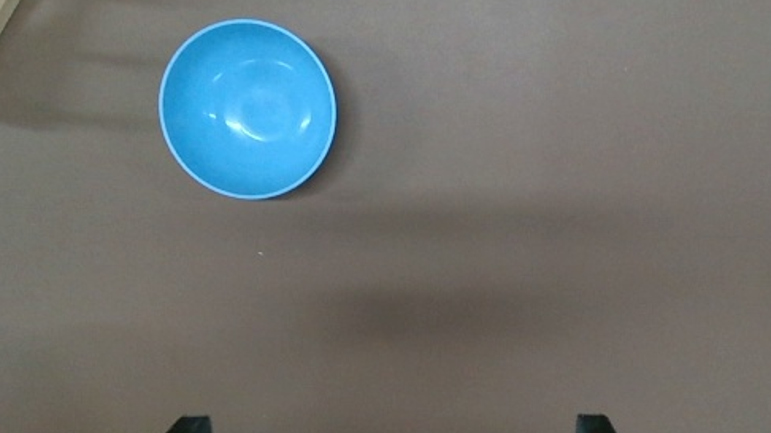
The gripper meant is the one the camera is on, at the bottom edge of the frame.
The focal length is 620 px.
Your fingertips get to the blue bowl located at <245, 94> if you move the hand 145 millimeters to the left, 115 millimeters up and 346 millimeters forward.
